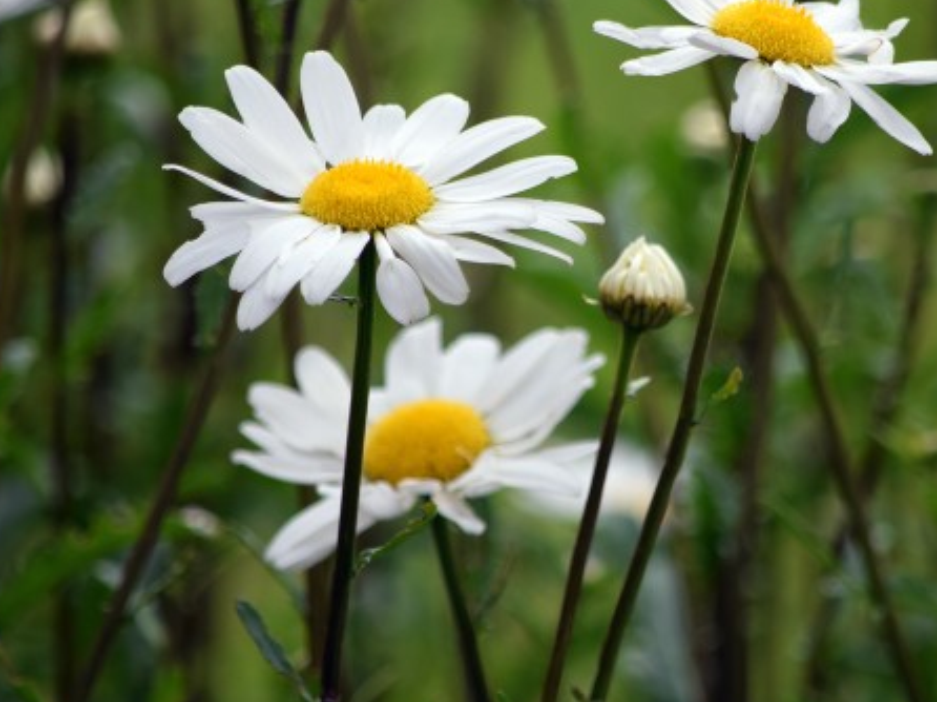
spatial distance the white daisy at (364,196) to point (402,465): 4.7 centimeters
closer: point (736,511) or the thin stem at (129,583): the thin stem at (129,583)
the yellow pollen disc at (366,196) depth (from camera): 33.9 centimeters
the thin stem at (129,583) ↔ the daisy stem at (570,602) distance: 7.8 centimeters
point (364,131) camera distance: 35.6 centimeters
sensor-to-white daisy at (364,196) distance: 33.9 centimeters
the daisy stem at (570,602) depth from viewpoint: 34.8 centimeters
depth reading for point (244,135): 34.8 centimeters
